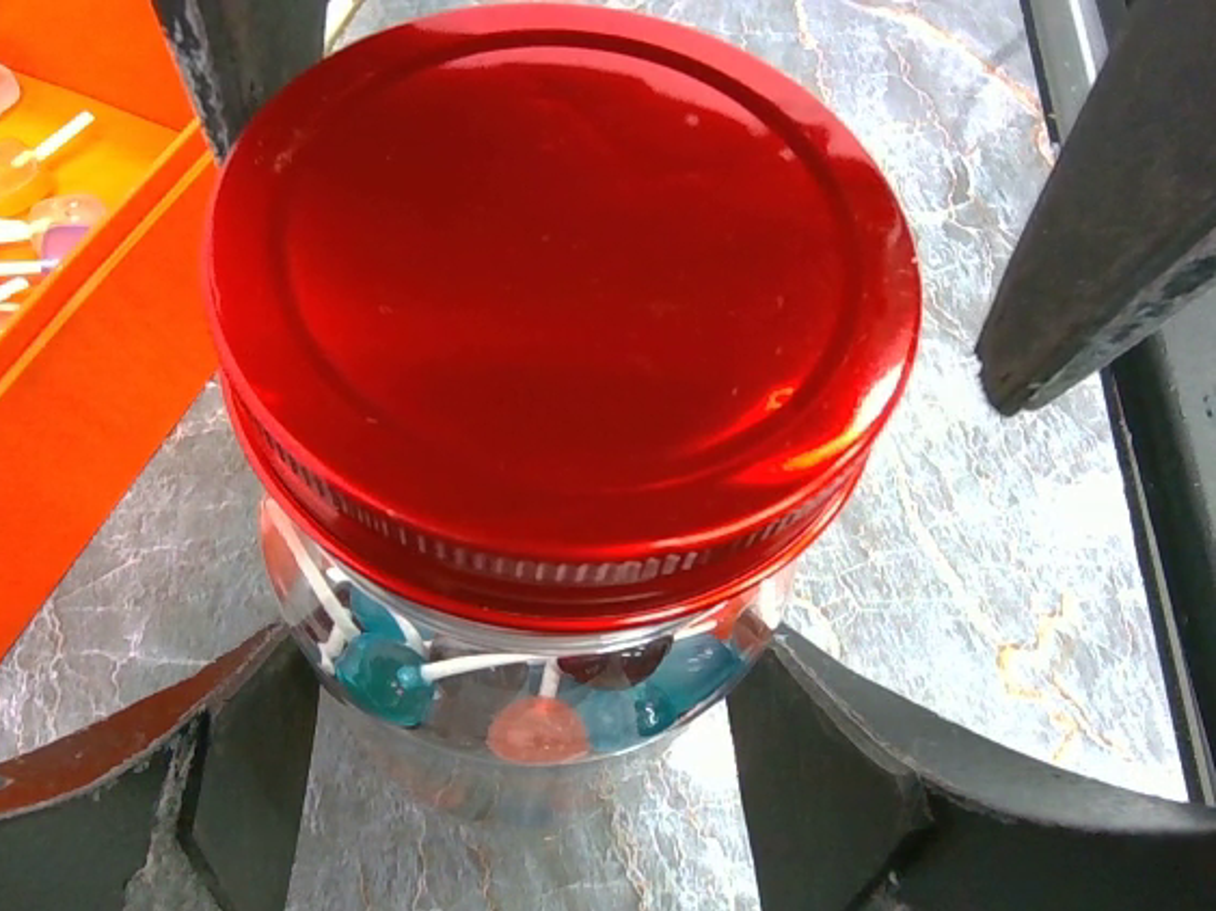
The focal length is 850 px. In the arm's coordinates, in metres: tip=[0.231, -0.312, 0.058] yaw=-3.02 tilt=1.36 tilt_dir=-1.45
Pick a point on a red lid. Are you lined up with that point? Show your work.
Red lid: at (564, 281)
Going straight down, the gripper lands at: (528, 626)
Gap right in the image ≈ 0.003 m
Gap up in the image ≈ -0.003 m
Image right, in the arm's axes = (cos(yaw), sin(yaw)) = (cos(-3.02), sin(-3.02)) = (-0.993, -0.121)
Image up, in the arm's axes = (-sin(yaw), cos(yaw)) = (0.121, -0.993)
Move = gap right × image right + gap up × image up = 0.003 × (-0.993, -0.121) + (-0.003) × (0.121, -0.993) = (-0.003, 0.003) m
New position = tip + move = (0.231, -0.312) + (-0.003, 0.003) = (0.228, -0.309) m
Length of the move = √((-0.003)² + 0.003²) = 0.004 m
Lined up (within 0.02 m)? 0.004 < 0.02, so yes
